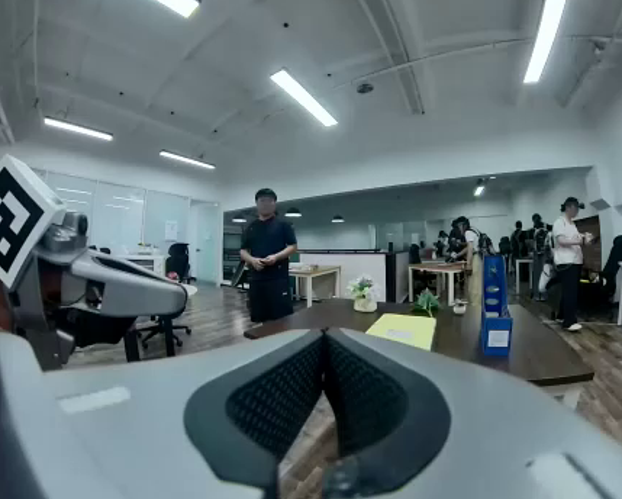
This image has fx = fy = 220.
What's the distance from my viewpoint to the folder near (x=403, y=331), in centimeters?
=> Maybe 75.2 centimeters.
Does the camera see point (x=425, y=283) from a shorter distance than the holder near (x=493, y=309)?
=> no
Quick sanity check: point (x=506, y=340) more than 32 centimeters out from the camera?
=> yes
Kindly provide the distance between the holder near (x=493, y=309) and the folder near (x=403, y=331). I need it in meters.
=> About 0.402 meters.
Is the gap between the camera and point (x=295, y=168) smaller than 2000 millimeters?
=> no
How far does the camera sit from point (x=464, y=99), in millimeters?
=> That's 2516 millimeters.
